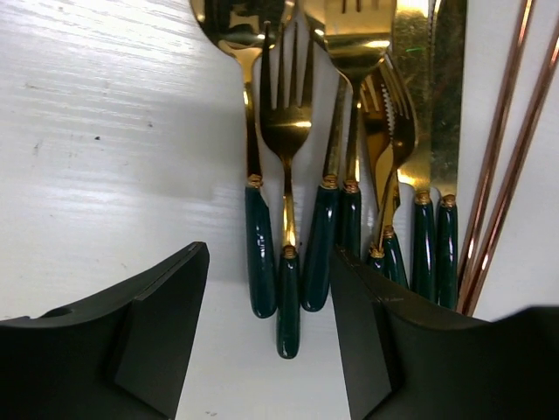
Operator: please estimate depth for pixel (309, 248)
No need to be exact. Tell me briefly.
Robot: 0.18 m.
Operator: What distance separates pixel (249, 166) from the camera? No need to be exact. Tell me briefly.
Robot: It's about 0.16 m away.
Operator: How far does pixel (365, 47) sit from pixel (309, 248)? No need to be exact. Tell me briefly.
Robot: They're about 0.10 m apart.
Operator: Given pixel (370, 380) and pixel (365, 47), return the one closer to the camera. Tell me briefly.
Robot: Pixel (370, 380) is the nearer one.
